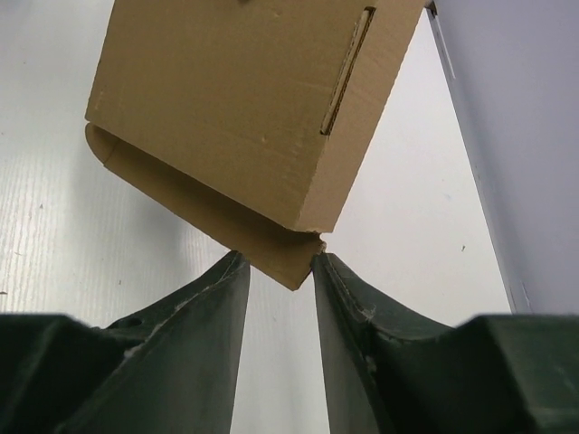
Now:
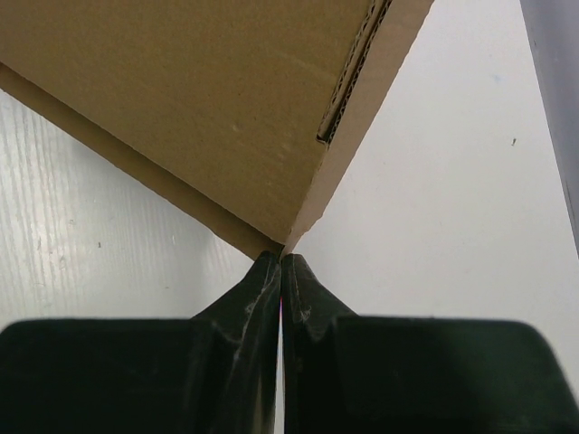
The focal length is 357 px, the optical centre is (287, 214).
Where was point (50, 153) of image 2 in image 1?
[100, 204]
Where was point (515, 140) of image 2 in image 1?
[464, 247]
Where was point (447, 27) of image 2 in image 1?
[409, 155]
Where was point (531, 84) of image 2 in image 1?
[476, 205]
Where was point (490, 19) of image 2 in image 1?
[442, 154]
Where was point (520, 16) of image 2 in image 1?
[465, 155]
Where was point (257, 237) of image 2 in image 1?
moved
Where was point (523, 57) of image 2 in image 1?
[468, 184]
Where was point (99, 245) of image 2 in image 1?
[121, 281]
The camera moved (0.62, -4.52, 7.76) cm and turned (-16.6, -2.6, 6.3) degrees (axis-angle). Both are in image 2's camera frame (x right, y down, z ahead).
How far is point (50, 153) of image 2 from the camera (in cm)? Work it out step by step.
Same point in image 1: (100, 204)
Lens distortion: small
With the camera's turn undone = (100, 204) rotated by (16.6, 2.6, -6.3) degrees = (107, 119)
Shift in x = 107 - 50 = 57 px
Pixels from centre = 107 - 287 = -180 px
Depth = (focal length * move right - pixels from centre * move ahead) / shift = (357 * 0.62 - (-180) * 7.76) / 57 = (221.34 - (-1396.8)) / 57 = 1618.14 / 57 = 28.4 cm
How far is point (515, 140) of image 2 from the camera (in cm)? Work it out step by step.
Same point in image 1: (464, 247)
Lens distortion: small
With the camera's turn undone = (464, 247) rotated by (16.6, 2.6, -6.3) degrees = (486, 120)
Shift in x = 486 - 515 = -29 px
Pixels from centre = 486 - 287 = 199 px
Depth = (focal length * move right - pixels from centre * move ahead) / shift = (357 * 0.62 - 199 * 7.76) / (-29) = (221.34 - 1544.24) / (-29) = -1322.9 / (-29) = 45.6 cm
